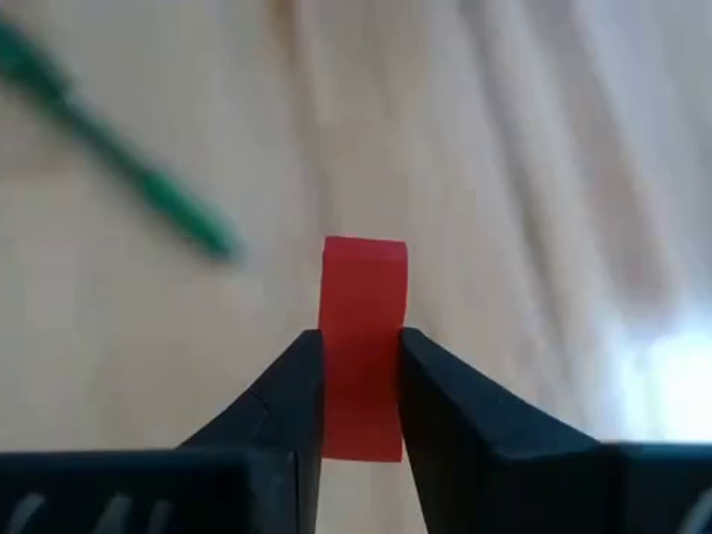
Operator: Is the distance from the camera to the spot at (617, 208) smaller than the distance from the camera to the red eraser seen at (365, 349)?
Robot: No.
